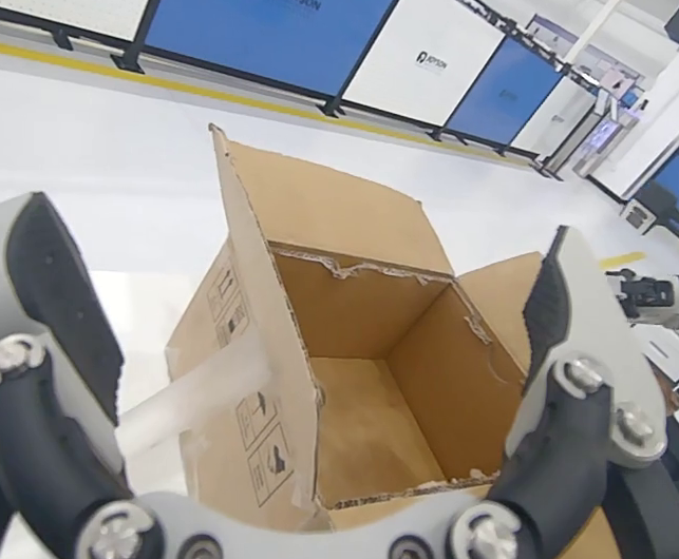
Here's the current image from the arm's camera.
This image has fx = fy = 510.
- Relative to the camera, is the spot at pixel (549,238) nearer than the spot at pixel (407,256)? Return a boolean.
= False
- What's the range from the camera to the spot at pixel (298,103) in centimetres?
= 319.8
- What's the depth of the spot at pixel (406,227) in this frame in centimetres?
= 63.4
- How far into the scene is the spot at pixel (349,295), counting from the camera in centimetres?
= 58.1
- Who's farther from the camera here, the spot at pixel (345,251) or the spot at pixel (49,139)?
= spot at pixel (49,139)
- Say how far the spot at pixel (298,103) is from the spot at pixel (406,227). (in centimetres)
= 280.6
